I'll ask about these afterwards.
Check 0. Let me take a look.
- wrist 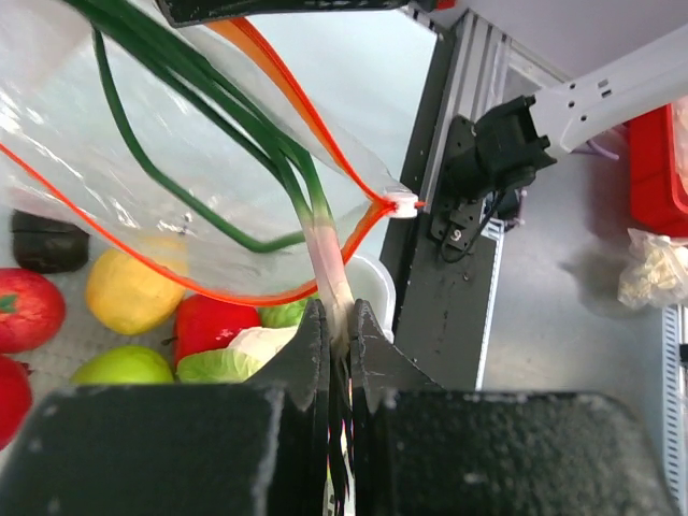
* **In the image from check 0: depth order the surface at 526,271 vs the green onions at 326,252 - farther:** surface at 526,271
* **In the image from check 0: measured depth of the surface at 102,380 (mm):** 290
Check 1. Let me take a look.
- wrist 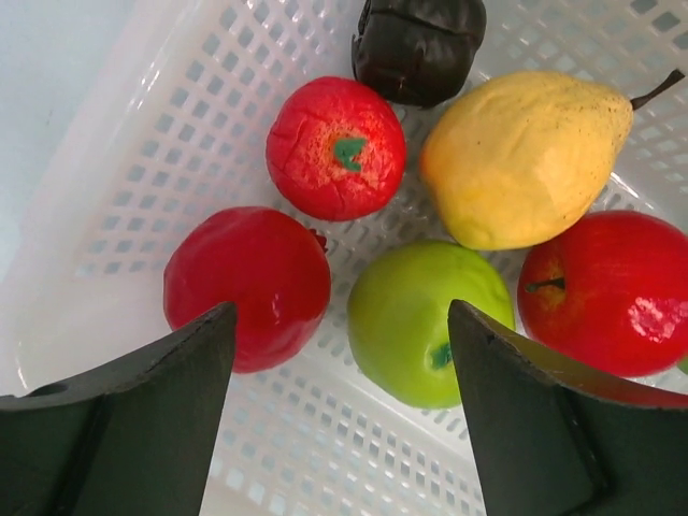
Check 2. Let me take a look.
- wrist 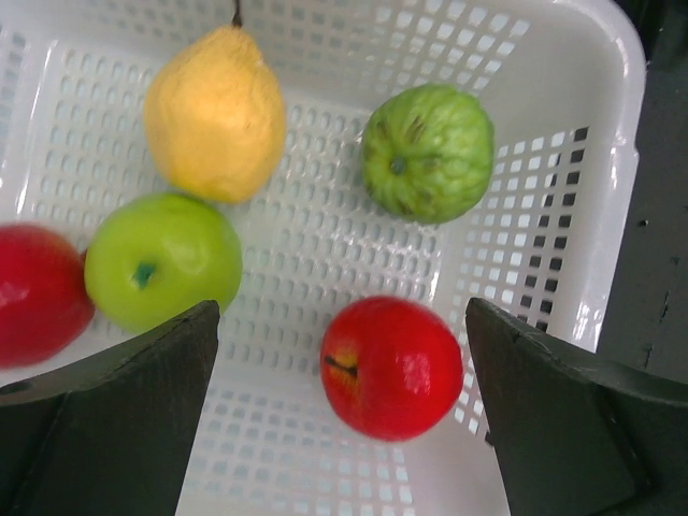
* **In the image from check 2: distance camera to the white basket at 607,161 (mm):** 183
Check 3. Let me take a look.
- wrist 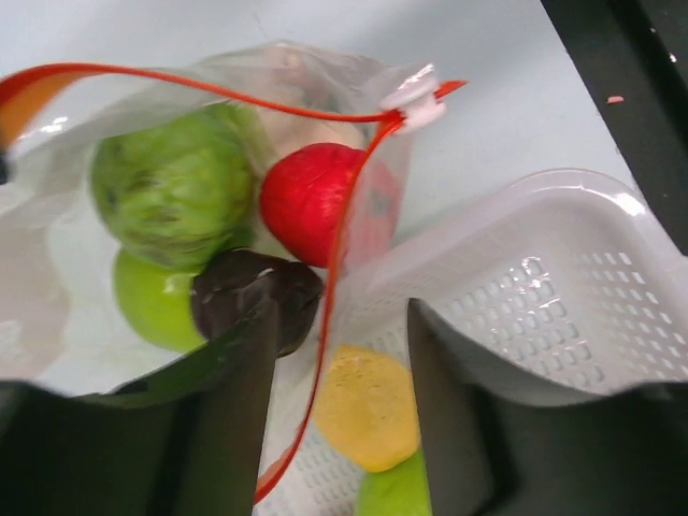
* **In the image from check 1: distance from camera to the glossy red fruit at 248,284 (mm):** 165
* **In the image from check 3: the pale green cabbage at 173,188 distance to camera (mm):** 169
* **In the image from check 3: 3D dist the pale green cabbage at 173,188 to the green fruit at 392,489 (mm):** 223
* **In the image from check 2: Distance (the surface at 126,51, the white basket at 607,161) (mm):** 269
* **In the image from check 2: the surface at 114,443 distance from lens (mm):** 82
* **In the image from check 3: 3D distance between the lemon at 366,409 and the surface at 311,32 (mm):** 273
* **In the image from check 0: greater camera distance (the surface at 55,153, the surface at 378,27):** surface at 378,27
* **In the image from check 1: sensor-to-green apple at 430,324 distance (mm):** 168
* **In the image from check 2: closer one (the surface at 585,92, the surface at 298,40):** surface at 585,92
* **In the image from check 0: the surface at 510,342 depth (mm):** 541
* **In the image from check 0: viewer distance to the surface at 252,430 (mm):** 33
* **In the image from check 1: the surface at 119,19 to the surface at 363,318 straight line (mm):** 208
